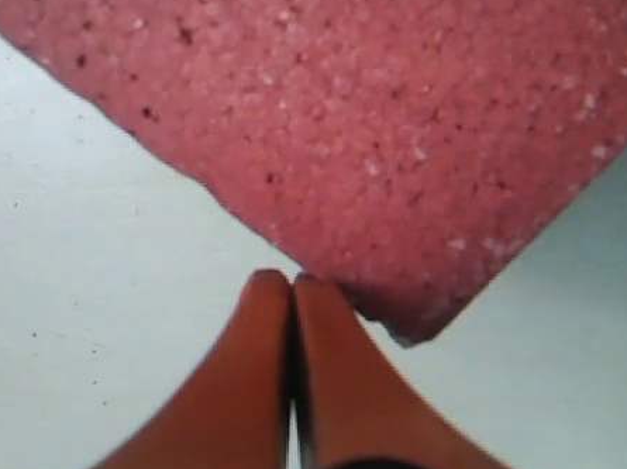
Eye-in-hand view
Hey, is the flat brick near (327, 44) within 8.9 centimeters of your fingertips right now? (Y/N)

Y

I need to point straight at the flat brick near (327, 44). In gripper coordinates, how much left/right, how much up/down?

right by 0.5 centimeters, up by 4.7 centimeters

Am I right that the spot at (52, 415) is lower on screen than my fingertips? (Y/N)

Y

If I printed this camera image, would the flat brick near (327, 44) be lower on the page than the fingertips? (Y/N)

N

